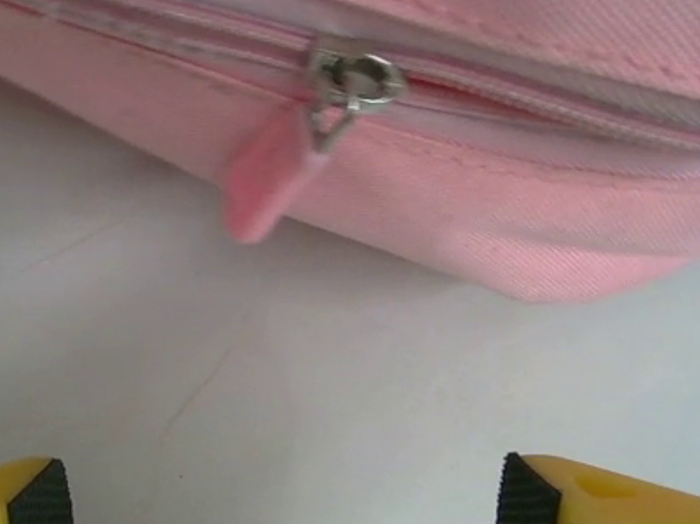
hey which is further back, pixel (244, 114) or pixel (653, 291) pixel (653, 291)
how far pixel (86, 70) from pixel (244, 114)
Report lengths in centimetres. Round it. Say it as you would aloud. three centimetres
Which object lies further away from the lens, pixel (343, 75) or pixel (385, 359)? pixel (385, 359)
